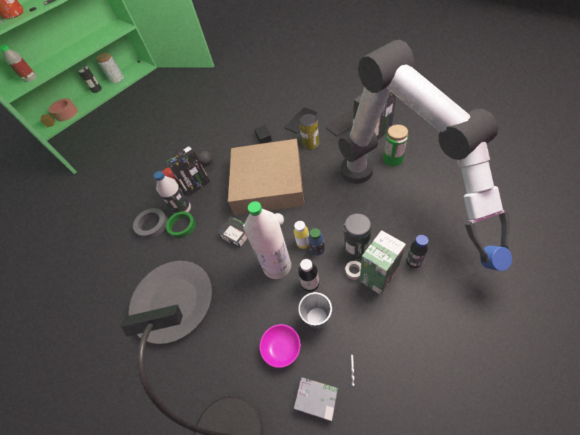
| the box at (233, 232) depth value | 107.9 centimeters |
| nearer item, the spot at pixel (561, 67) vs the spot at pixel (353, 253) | the spot at pixel (353, 253) |
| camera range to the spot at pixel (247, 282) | 100.2 centimeters |
